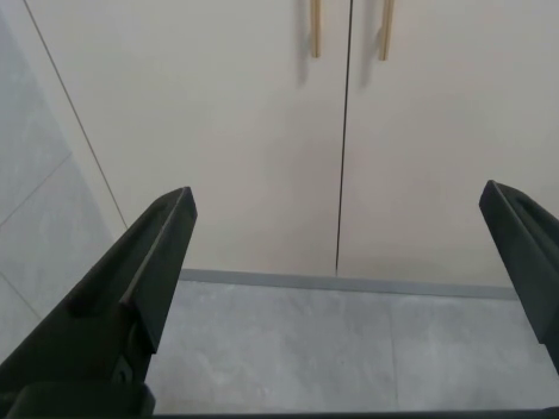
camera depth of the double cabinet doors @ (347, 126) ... 21 inches
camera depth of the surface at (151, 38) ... 19 inches
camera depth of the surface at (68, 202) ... 25 inches
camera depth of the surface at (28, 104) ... 21 inches
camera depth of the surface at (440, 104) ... 19 inches
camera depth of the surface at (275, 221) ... 27 inches
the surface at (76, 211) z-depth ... 26 inches
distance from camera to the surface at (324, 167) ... 23 inches
